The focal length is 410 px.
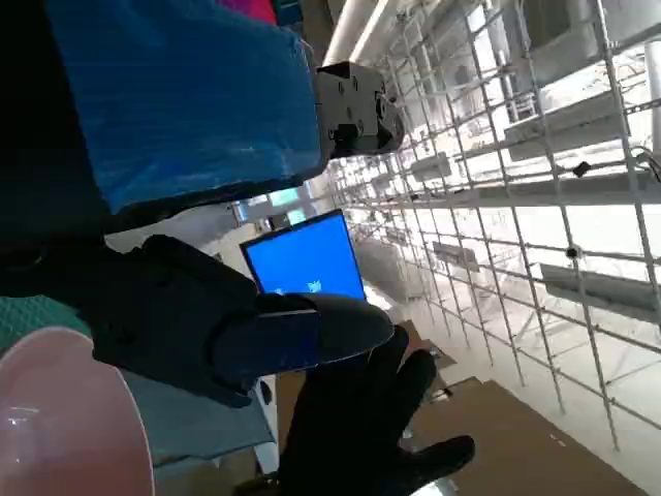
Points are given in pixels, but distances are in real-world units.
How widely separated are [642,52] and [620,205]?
880 millimetres

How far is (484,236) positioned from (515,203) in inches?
31.06

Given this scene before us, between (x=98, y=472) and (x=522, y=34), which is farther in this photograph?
(x=522, y=34)

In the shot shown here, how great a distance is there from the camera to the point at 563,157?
2.916m

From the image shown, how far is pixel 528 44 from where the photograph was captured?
2.851 meters

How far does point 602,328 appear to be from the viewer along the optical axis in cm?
317.6

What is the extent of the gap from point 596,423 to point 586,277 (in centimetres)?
116.7

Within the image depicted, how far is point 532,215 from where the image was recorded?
3501 millimetres

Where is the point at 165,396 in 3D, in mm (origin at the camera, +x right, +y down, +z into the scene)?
(-438, 391, 1081)

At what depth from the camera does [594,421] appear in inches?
126.06

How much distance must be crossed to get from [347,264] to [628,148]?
205.4 centimetres

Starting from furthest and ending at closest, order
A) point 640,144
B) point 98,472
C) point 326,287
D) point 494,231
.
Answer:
point 494,231, point 640,144, point 326,287, point 98,472

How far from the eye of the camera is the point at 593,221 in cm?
289.4

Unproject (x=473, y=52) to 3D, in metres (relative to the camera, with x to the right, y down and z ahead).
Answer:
(1.232, -1.693, 3.431)

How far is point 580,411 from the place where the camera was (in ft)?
10.904

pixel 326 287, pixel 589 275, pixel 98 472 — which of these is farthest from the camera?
pixel 589 275

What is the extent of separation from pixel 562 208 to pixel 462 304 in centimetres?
229.2

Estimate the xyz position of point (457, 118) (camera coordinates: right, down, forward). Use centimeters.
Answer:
(127.0, -131.4, 401.0)

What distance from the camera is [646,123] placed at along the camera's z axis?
2.294m

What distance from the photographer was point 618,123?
2.408 metres

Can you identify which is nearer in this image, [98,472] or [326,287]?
[98,472]

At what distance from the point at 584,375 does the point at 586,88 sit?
7.613ft

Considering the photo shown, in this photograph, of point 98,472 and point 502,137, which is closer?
point 98,472
